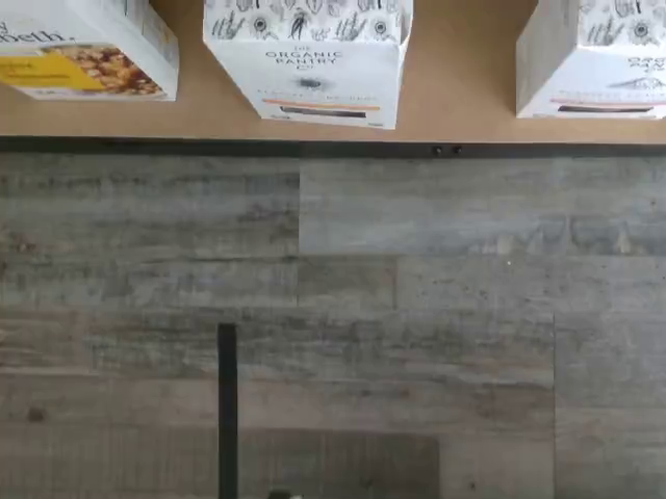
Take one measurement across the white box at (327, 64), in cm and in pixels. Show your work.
Actual size ≈ 12.0 cm
Endpoints: (222, 64), (403, 64)
Apparent size = 403 − 222 = 181 px
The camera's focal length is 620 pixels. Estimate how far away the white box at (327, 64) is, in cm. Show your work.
Depth = focal length × actual size ÷ apparent size = 620 × 12.0 ÷ 181 = 41.1 cm
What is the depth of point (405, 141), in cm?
55.0
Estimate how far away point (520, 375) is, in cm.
60.0
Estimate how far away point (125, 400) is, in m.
0.632
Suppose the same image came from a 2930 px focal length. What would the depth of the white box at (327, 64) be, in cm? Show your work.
Depth = focal length × actual size ÷ apparent size = 2930 × 12.0 ÷ 181 = 194.3 cm
